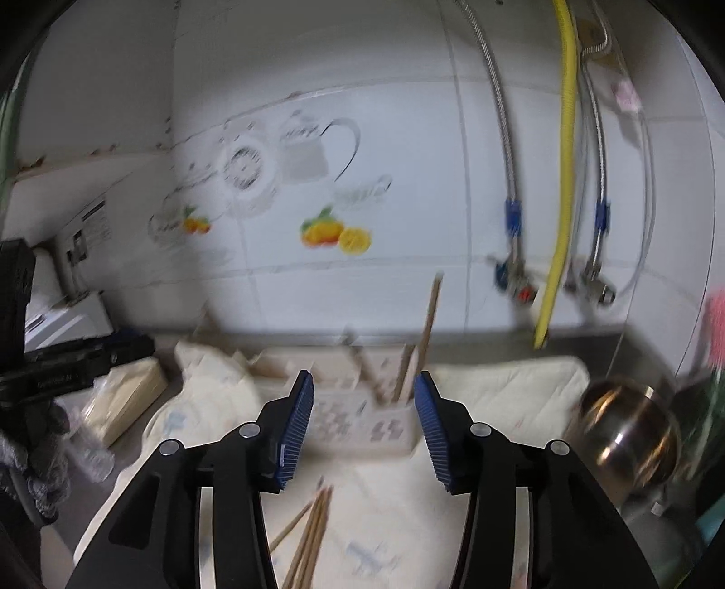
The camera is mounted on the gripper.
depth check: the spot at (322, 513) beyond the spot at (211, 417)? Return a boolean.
false

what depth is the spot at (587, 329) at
about 34.6 centimeters

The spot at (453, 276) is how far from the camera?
about 37.1 centimeters

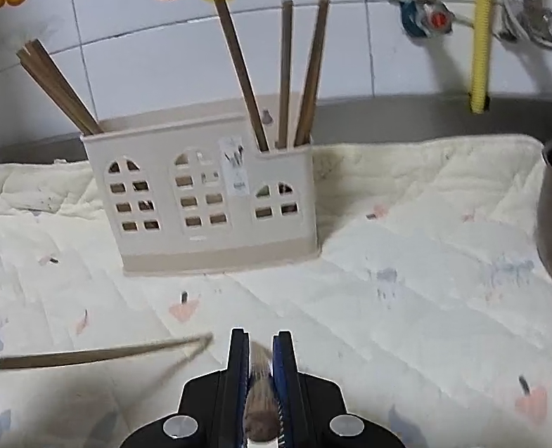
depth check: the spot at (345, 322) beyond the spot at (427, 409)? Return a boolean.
true

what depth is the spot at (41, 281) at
about 40.4 centimeters

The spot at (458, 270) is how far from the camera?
about 35.3 centimeters

